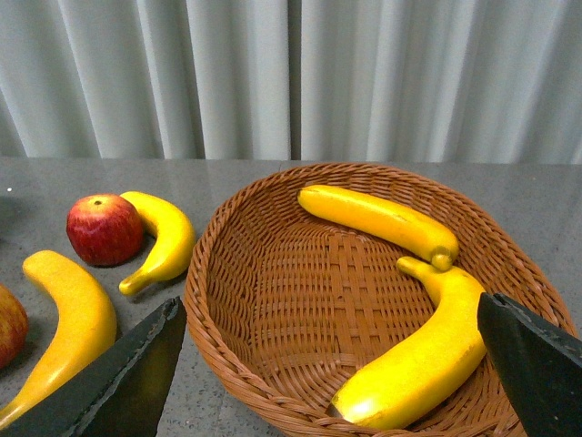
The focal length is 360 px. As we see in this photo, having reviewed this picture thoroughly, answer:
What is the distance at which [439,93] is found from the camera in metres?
0.589

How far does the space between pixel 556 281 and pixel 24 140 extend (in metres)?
0.807

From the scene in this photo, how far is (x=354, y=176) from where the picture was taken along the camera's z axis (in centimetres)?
43.2

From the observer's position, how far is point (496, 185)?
551 millimetres

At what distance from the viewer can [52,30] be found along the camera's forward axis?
563 mm

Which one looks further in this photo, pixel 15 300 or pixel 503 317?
pixel 15 300

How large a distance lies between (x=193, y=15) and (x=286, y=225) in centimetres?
35.2

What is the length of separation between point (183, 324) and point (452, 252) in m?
0.265

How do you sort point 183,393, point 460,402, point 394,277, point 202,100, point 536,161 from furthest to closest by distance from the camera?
point 536,161 > point 202,100 > point 394,277 > point 183,393 > point 460,402

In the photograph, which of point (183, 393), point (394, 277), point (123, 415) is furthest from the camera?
point (394, 277)

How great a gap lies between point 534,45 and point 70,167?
761 mm

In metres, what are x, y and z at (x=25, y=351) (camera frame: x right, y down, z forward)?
(-0.210, 0.102, 0.283)

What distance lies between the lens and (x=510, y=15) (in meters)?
0.530

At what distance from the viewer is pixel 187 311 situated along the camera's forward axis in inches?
9.12

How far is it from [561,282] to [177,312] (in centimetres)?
39.6

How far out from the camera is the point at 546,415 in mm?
78

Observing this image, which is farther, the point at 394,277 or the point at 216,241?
the point at 394,277

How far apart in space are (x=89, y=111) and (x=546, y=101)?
75.5cm

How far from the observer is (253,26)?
21.42 inches

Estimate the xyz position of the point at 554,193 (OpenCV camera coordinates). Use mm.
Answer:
(384, -43, 524)

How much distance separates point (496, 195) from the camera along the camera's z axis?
20.44 inches

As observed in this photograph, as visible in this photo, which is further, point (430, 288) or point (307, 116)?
point (307, 116)

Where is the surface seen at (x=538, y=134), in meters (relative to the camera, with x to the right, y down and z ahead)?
(0.428, -0.153, 0.620)
